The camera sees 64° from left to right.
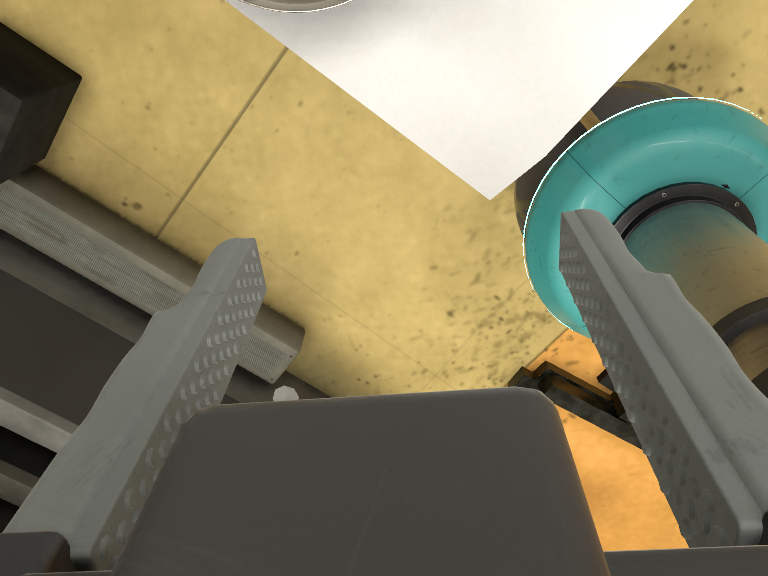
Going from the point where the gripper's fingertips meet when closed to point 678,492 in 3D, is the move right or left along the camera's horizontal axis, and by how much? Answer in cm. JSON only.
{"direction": "right", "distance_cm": 3.7}

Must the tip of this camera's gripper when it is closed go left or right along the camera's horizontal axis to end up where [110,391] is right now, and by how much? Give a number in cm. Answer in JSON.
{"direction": "left", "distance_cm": 5.5}

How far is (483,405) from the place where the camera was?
0.158 feet

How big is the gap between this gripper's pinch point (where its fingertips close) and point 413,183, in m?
1.027

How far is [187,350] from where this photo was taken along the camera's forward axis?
4.74 inches

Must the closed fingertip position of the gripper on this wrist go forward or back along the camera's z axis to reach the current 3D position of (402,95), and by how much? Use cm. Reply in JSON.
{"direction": "forward", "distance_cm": 19.9}

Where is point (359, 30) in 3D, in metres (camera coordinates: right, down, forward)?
(-0.014, -0.147, 0.351)

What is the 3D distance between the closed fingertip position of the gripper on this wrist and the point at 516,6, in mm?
237

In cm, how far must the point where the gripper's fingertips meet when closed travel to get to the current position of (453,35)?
22.9

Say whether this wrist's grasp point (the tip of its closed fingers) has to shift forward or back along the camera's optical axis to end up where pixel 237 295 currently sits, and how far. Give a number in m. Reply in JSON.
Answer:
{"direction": "back", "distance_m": 0.022}

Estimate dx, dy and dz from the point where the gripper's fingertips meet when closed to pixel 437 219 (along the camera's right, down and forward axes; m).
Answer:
(0.099, -0.125, 1.043)

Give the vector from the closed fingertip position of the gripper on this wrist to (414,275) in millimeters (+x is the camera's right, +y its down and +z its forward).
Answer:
(57, -16, 1105)

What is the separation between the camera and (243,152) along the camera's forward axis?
1.159 metres

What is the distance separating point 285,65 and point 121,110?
12.54 inches

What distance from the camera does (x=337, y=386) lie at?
1420mm

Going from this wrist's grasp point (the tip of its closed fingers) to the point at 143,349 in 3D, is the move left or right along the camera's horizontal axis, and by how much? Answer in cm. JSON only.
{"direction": "left", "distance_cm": 5.4}

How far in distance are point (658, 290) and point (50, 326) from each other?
3.785 feet

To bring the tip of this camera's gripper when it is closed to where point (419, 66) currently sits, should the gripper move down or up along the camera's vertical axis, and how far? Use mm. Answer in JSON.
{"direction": "up", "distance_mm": 119}

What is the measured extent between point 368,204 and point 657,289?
1095mm

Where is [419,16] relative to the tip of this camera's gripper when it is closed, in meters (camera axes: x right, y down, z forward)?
(0.013, -0.143, 0.178)
